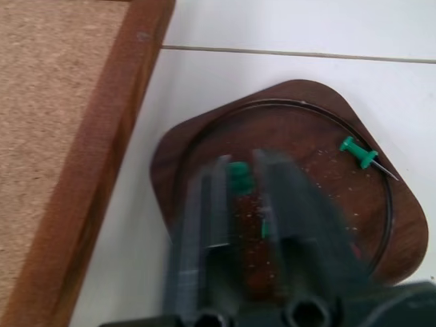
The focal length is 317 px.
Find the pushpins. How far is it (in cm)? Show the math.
Position in the image: (366, 157)
Opposite edges: (342, 144), (390, 171)
Size in the image = √((390 − 342)² + (171 − 144)²) = 55 px
True size ≈ 2.2 cm
Distance from the camera = focal length × true size / size in the image = 317 × 2.2 / 55 = 12.7 cm
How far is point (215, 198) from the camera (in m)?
0.080
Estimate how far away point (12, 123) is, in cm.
13.4
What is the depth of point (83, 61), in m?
0.147
